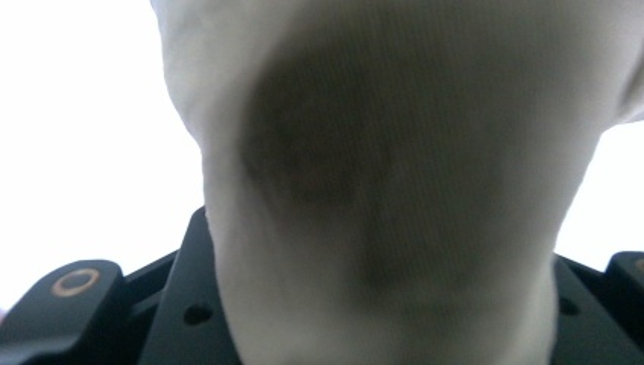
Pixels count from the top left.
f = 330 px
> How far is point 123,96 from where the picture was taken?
17.8cm
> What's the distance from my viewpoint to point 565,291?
6.2cm
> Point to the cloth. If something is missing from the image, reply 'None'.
380,189
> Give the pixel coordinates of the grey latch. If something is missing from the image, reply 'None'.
None
